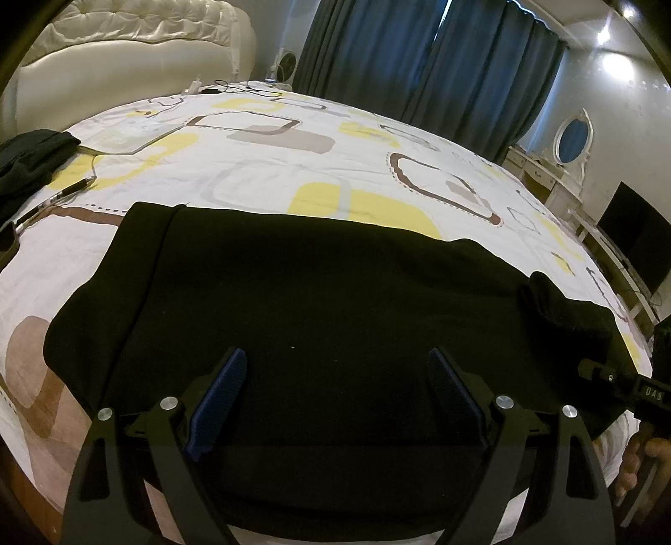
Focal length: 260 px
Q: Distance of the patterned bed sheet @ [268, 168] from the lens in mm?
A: 320 mm
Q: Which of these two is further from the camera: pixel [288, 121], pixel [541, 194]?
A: pixel [541, 194]
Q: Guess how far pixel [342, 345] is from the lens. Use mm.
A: 137 mm
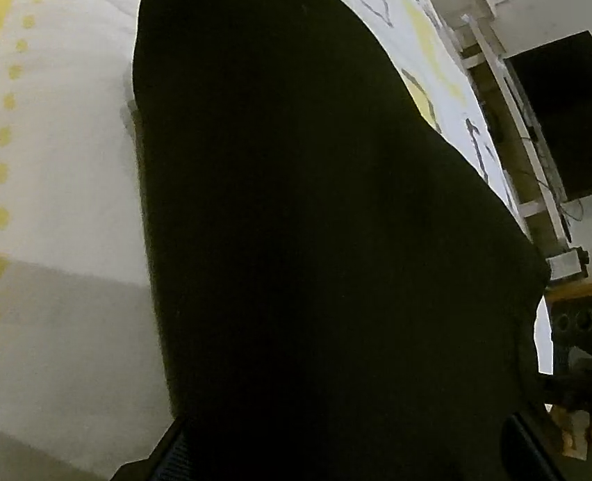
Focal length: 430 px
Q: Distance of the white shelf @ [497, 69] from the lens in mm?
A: 1846 mm
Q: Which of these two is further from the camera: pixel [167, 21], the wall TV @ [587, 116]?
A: the wall TV @ [587, 116]
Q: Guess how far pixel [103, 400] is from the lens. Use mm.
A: 95 mm
